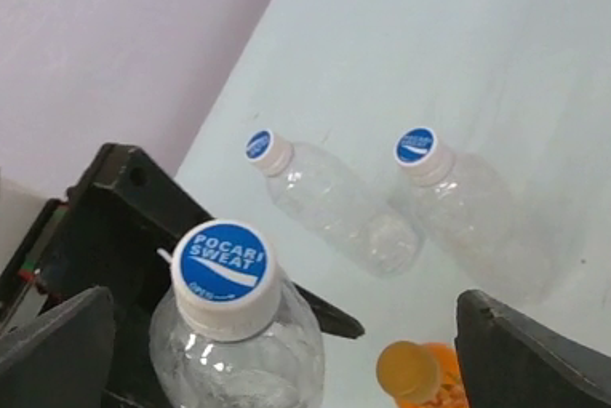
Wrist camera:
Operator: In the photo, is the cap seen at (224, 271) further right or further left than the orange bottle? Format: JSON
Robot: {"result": "left"}
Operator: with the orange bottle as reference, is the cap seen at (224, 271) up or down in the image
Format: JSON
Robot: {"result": "up"}
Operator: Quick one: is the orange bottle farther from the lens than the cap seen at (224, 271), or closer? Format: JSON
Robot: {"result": "farther"}
